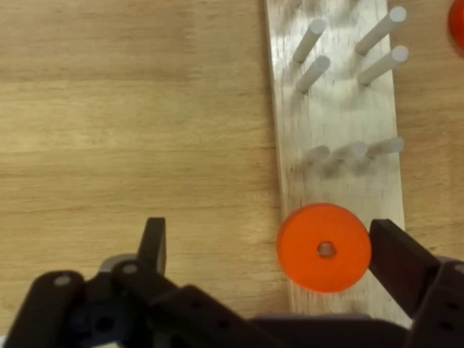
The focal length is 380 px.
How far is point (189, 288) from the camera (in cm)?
9.8
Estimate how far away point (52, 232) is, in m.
0.204
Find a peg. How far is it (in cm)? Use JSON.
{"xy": [394, 58], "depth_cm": 16.2}
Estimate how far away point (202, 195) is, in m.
0.201
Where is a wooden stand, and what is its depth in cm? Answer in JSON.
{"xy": [339, 115], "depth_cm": 18.8}
